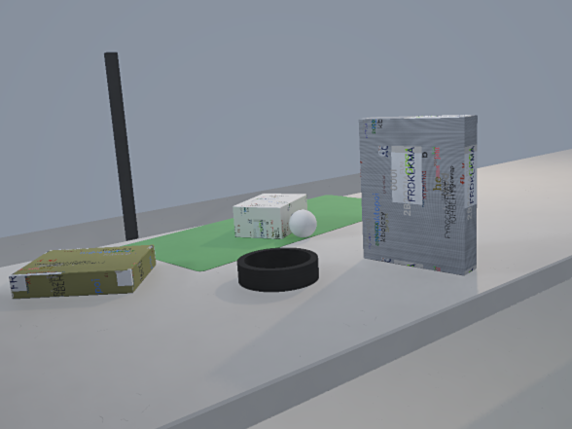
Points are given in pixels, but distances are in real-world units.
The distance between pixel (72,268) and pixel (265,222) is 285 mm.
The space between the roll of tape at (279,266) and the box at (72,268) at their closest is 114 mm.
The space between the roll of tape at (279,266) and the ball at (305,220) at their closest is 119 mm.
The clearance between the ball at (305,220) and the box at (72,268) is 196 mm.
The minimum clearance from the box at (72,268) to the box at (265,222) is 152 mm.
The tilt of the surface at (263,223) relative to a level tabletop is 90 degrees.
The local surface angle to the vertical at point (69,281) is 0 degrees.
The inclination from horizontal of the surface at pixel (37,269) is 1 degree.
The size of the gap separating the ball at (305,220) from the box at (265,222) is 6 mm.
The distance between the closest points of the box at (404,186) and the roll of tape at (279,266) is 74 mm.
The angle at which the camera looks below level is 12 degrees.
